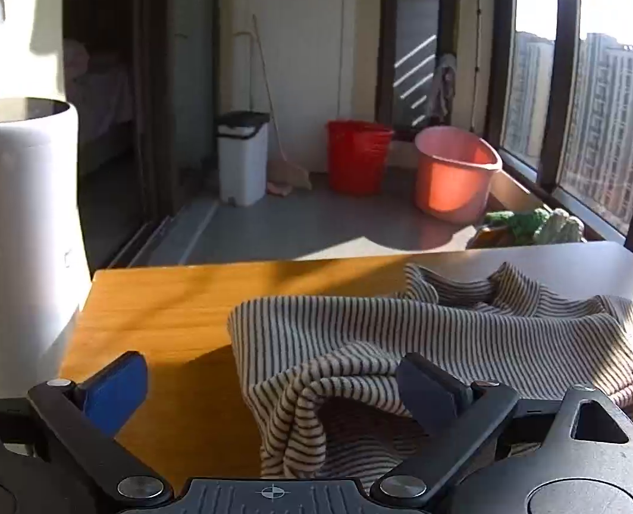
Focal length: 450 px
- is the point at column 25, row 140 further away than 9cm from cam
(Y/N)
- Y.
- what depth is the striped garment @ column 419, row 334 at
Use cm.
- About 20.9cm.
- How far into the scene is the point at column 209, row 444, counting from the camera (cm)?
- About 20.2cm.
